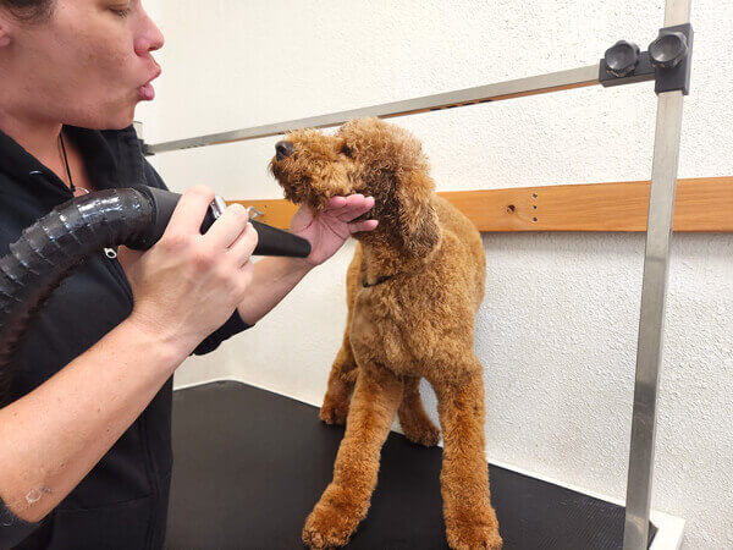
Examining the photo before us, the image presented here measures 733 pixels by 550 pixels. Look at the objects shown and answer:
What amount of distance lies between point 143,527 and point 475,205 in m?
0.89

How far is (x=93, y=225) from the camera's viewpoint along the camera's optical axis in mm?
360

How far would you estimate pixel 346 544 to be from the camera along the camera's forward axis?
78 cm

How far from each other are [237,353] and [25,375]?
128cm

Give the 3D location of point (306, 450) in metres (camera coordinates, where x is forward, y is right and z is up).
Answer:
(1.13, -0.15, -0.44)

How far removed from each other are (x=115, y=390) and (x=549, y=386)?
3.05 ft

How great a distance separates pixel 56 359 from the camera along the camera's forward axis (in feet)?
1.84

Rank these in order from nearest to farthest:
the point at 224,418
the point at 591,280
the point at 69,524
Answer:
the point at 69,524
the point at 591,280
the point at 224,418

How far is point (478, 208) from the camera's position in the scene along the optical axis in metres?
1.06

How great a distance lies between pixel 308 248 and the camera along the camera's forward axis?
665 millimetres

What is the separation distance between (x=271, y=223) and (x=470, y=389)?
0.93 meters

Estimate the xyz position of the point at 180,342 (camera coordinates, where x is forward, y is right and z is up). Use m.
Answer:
(0.40, -0.17, -0.06)

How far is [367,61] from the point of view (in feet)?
4.11

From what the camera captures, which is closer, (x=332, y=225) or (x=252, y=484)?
(x=332, y=225)

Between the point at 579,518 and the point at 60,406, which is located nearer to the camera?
the point at 60,406

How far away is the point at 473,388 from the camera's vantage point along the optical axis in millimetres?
834

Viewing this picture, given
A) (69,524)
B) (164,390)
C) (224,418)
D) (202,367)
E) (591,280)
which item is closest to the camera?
(69,524)

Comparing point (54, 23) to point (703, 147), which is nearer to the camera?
point (54, 23)

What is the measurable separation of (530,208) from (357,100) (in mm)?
604

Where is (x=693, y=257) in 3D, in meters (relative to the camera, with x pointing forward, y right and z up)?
(0.86, 0.63, 0.03)

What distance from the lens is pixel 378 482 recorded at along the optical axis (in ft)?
3.20

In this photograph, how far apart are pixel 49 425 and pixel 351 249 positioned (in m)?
1.03

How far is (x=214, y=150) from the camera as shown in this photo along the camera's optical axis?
1688mm
